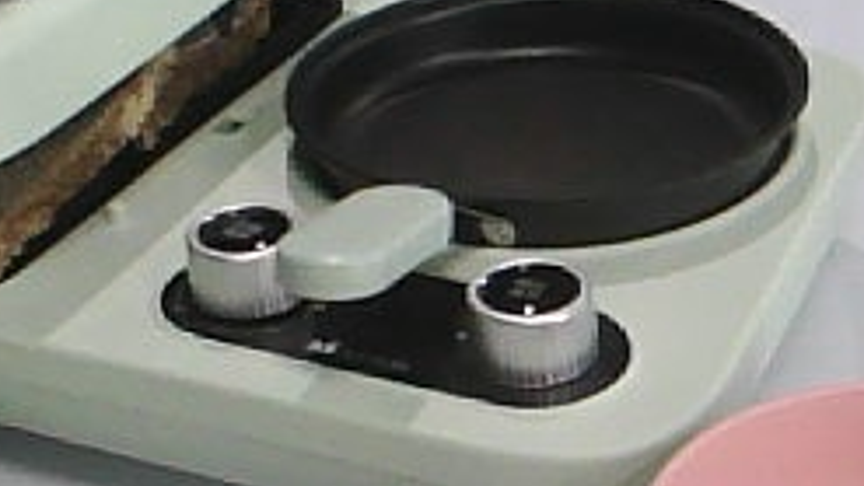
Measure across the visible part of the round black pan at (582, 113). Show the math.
Physical size ≈ 15.7 cm
Edges: (288, 111), (799, 111)
Size in the image = 799 - 288 = 511 px
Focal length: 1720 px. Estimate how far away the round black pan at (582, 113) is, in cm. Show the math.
Distance = focal length · physical size / size in the image = 1720 · 15.7 / 511 = 52.8 cm
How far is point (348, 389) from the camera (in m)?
0.434
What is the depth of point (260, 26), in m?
0.631
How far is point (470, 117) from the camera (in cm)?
57.4
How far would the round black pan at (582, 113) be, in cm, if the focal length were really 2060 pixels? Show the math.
Distance = focal length · physical size / size in the image = 2060 · 15.7 / 511 = 63.3 cm
